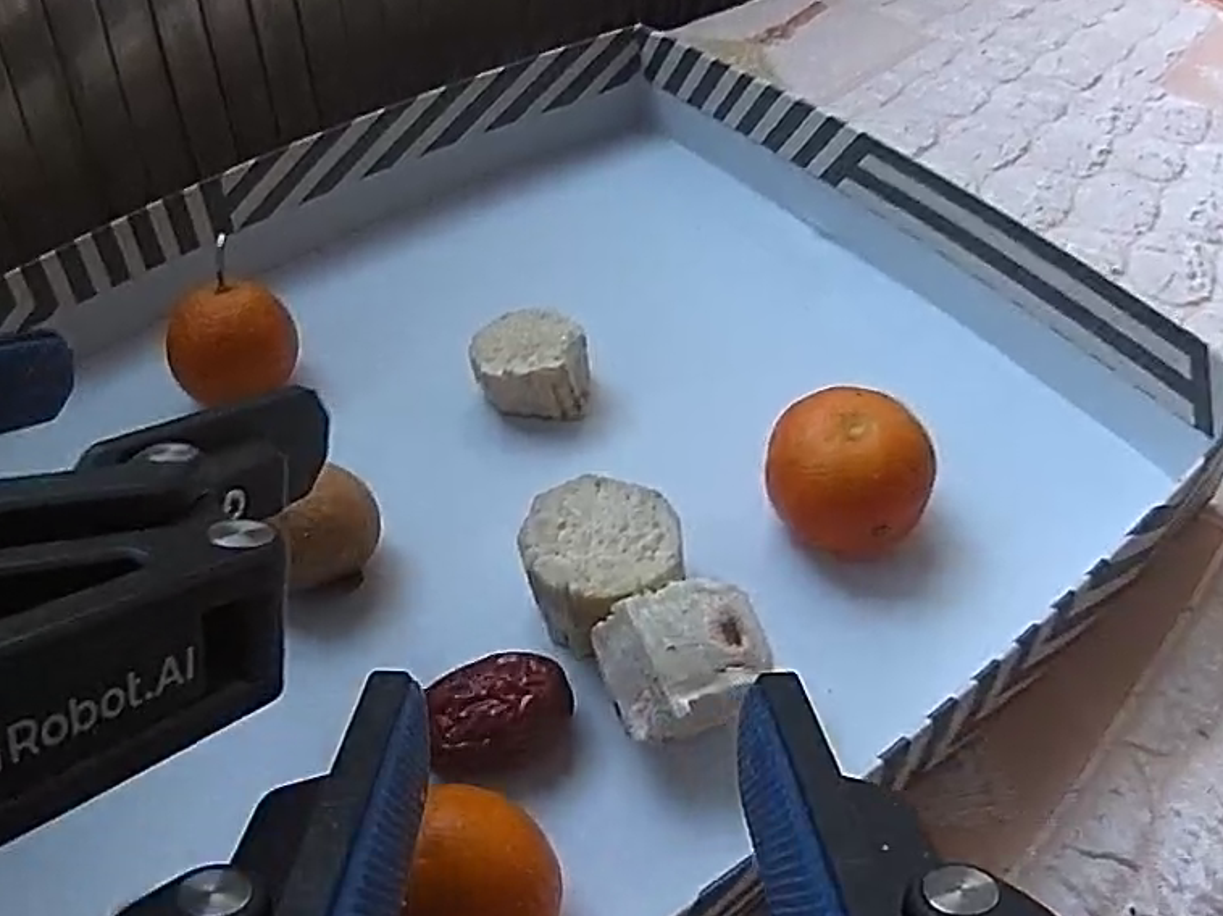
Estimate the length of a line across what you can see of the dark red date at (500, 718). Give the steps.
Actual size ≈ 1.9 cm
Edges: (495, 655), (505, 765)
Size in the image = sqrt((505 - 495)^2 + (765 - 655)^2) = 110 px
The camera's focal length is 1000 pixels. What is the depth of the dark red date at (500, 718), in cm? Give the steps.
Depth = focal length * actual size / size in the image = 1000 * 1.9 / 110 = 17.3 cm
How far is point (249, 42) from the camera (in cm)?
38.9
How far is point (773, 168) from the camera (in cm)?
28.0
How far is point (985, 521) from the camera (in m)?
0.200
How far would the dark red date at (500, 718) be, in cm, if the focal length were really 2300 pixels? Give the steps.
Depth = focal length * actual size / size in the image = 2300 * 1.9 / 110 = 39.7 cm
